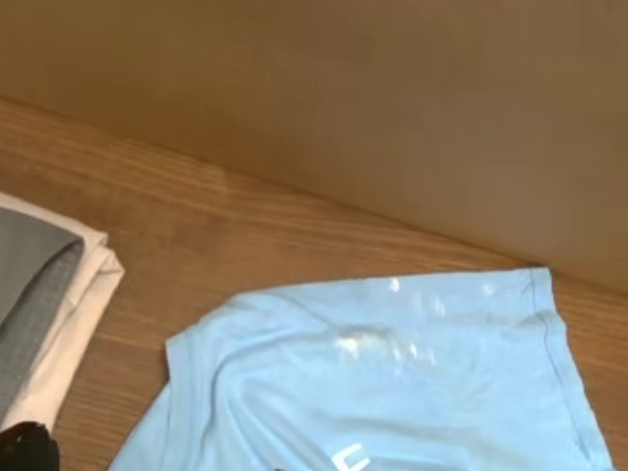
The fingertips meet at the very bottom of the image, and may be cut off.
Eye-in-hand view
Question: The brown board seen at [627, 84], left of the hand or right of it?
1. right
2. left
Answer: 1. right

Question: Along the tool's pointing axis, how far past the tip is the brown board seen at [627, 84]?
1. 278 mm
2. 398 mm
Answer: 1. 278 mm

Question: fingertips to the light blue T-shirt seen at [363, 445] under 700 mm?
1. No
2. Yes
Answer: 2. Yes

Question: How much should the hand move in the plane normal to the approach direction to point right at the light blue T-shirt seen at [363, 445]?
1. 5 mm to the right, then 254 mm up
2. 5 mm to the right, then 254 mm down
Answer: 2. 5 mm to the right, then 254 mm down

